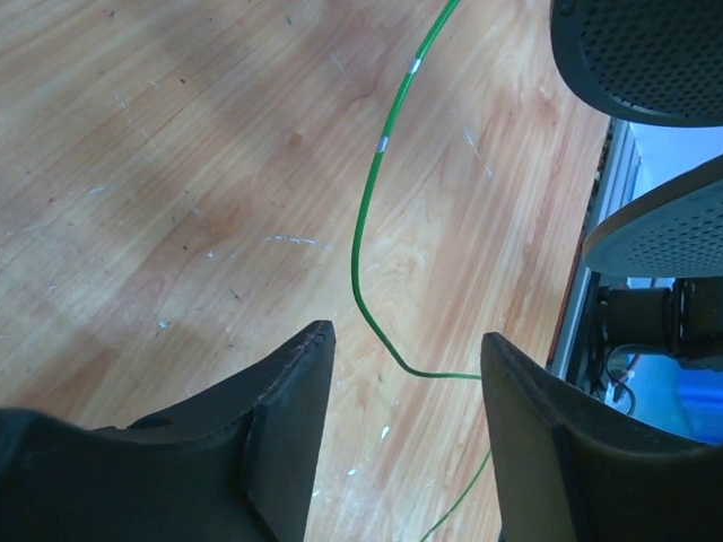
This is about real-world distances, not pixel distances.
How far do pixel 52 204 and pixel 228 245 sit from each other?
56 mm

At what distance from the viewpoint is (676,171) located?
2.119 feet

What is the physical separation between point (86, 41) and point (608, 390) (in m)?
0.47

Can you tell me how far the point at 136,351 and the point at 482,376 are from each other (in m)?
0.11

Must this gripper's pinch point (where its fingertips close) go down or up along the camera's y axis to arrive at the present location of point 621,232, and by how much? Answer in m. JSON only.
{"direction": "up", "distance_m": 0.028}

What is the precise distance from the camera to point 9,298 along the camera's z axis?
5.43 inches

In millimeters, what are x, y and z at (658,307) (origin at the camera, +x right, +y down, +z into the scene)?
(258, 32, 400)

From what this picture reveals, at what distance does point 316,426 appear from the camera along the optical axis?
4.72 inches

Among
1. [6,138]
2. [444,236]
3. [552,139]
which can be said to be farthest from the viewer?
[552,139]

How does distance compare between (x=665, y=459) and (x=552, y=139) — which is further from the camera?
(x=552, y=139)

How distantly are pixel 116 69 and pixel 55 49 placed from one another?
1.6cm

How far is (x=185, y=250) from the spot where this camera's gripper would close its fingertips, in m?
0.08

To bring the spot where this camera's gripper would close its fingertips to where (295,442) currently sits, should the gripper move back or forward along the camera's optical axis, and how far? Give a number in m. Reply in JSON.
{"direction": "back", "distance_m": 0.051}

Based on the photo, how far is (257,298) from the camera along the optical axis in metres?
0.19

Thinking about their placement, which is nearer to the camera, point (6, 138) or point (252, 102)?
point (6, 138)

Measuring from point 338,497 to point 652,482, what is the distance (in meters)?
0.19

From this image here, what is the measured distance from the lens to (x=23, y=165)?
14.3 centimetres

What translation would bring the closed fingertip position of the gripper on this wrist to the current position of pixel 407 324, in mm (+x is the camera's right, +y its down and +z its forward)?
(11, 8, 106)

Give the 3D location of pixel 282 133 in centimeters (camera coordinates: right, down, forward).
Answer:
(-3.2, -5.7, 20.7)

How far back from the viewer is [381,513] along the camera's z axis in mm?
230

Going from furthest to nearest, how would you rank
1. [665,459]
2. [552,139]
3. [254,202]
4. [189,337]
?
1. [552,139]
2. [254,202]
3. [189,337]
4. [665,459]

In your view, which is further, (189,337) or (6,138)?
(189,337)

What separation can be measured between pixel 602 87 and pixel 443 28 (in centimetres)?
18.3

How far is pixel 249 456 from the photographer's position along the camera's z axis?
71mm

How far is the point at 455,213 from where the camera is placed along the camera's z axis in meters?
0.30

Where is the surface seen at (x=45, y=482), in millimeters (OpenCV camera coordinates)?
(-23, 15, 37)

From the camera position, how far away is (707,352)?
35.9 cm
